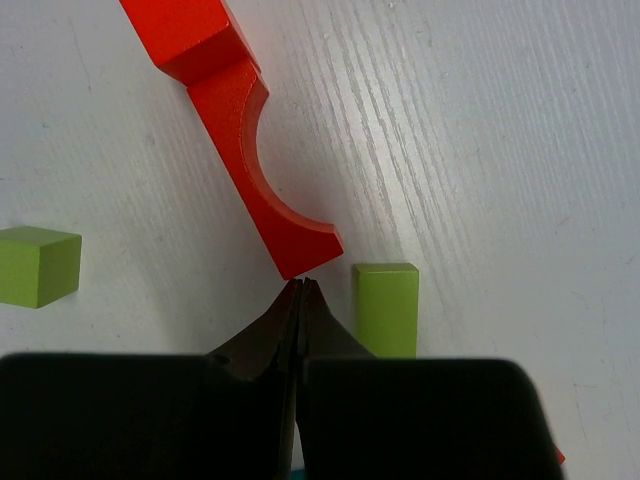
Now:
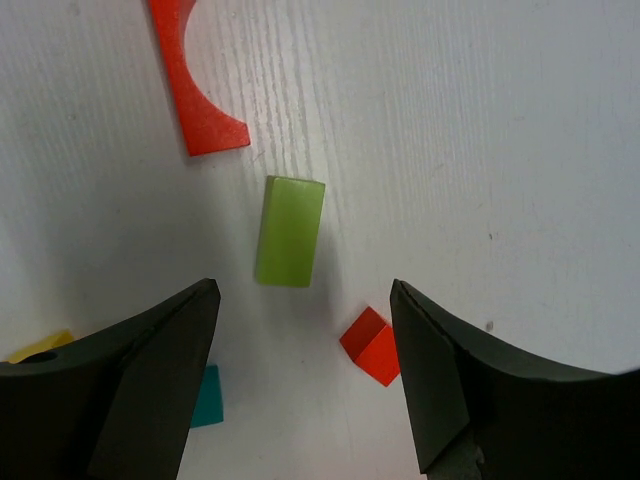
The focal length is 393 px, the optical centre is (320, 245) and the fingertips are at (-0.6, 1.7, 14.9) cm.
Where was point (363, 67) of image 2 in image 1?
[447, 126]
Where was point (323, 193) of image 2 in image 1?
[418, 277]
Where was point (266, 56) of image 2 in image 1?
[335, 140]
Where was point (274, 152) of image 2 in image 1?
[358, 239]
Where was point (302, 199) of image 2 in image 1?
[396, 290]
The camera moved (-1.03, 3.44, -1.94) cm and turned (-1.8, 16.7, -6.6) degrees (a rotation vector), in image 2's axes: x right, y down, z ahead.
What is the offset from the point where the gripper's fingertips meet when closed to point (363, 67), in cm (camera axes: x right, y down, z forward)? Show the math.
Match in image 1: (447, 126)
Lens distortion: small
With the camera's turn undone = (447, 126) rotated by (1.8, -16.7, 6.6) degrees = (342, 127)
Parallax in y = 127 - 67 = 60 px
Pixels from centre = 127 - 245 = -118 px
Depth = (focal length * move down - pixels from centre * move ahead) / parallax = (393 * 3.44 - (-118) * (-1.94)) / 60 = (1351.92 - 228.92) / 60 = 1123 / 60 = 18.7 cm
Right of the camera = (x - centre x) * depth / focal length = (363 - 320) * 18.7 / 393 = 2.0 cm
Down from the camera = (y - centre y) * depth / focal length = (67 - 245) * 18.7 / 393 = -8.5 cm
Offset = (right, down, depth) - fingertips = (2.0, -8.5, 18.7) - (-0.6, 1.7, 14.9) = (2.6, -10.2, 3.8) cm
Between the fingers? no
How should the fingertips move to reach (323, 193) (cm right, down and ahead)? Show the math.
Match in image 1: (418, 277)
Lens distortion: small
With the camera's turn undone = (418, 277) rotated by (1.8, -16.7, 6.6) degrees = (298, 268)
Parallax in y = 268 - 193 = 75 px
Pixels from centre = 268 - 245 = 23 px
Depth = (focal length * move down - pixels from centre * move ahead) / parallax = (393 * 3.44 - 23 * (-1.94)) / 75 = (1351.92 - (-44.62)) / 75 = 1396.54 / 75 = 18.6 cm
Right of the camera = (x - centre x) * depth / focal length = (323 - 320) * 18.6 / 393 = 0.1 cm
Down from the camera = (y - centre y) * depth / focal length = (193 - 245) * 18.6 / 393 = -2.5 cm
Offset = (right, down, depth) - fingertips = (0.1, -2.5, 18.6) - (-0.6, 1.7, 14.9) = (0.7, -4.2, 3.7) cm
Between the fingers? no
